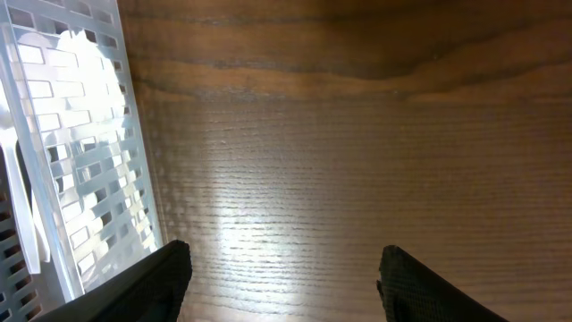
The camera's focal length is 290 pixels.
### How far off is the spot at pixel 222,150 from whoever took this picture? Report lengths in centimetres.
20.1 centimetres from the camera.

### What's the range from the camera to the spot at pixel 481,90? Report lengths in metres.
Estimated at 0.178 metres.

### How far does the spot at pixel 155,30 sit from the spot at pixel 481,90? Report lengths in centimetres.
Around 20.8 centimetres, point to point.

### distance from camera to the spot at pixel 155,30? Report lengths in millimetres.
The spot at pixel 155,30 sits about 185 millimetres away.

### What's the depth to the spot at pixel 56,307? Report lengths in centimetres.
The depth is 23.4 centimetres.

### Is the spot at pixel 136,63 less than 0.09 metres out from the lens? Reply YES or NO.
NO

